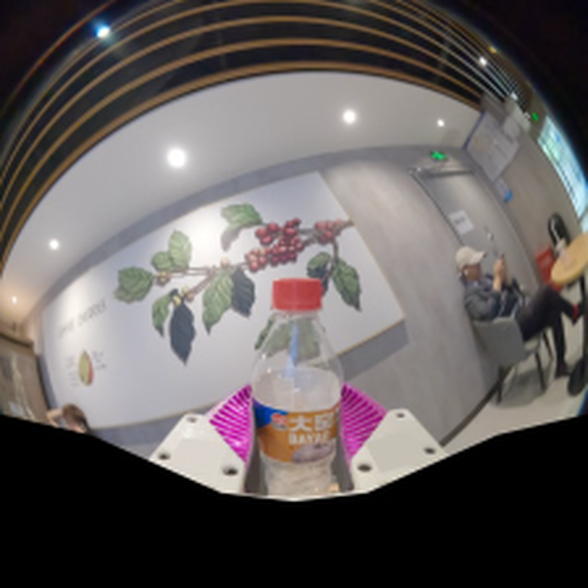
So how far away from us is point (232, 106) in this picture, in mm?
1001 mm
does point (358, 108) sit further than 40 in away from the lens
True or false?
true
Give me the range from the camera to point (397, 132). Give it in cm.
170.5 cm
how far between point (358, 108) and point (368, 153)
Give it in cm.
52.3 cm
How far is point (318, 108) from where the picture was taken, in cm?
125.4 cm
